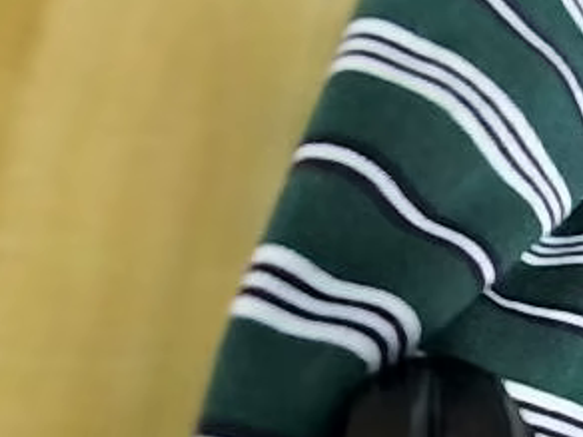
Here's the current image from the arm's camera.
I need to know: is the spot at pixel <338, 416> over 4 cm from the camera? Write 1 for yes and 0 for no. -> 1
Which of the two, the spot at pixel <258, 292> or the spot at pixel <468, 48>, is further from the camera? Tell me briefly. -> the spot at pixel <468, 48>
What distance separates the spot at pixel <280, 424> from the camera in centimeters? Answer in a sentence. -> I'd say 7.5 cm.
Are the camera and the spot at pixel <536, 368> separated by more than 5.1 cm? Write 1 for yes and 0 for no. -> 1
